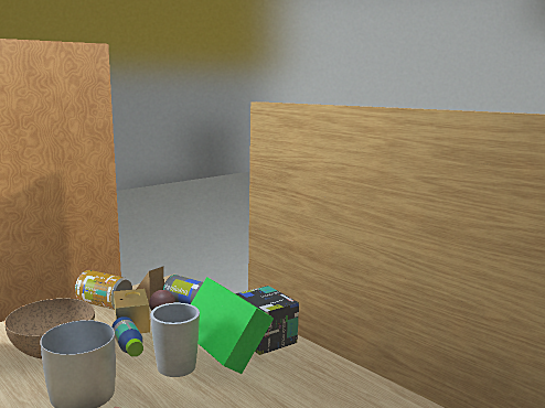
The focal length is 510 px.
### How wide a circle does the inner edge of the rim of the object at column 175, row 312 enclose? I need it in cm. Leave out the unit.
7.5

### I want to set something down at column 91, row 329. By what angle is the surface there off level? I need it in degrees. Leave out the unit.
90

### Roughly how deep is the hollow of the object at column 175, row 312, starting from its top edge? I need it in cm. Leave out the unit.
9.9

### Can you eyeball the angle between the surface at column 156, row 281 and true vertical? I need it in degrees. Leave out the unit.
0

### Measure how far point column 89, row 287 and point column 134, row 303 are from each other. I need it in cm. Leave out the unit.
15.5

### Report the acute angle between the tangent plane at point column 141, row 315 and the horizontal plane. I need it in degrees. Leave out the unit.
90

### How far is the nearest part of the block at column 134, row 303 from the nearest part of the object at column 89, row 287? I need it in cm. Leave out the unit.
1.1

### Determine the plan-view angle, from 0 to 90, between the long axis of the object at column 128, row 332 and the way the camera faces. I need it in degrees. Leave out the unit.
30

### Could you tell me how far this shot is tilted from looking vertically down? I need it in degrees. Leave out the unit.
77

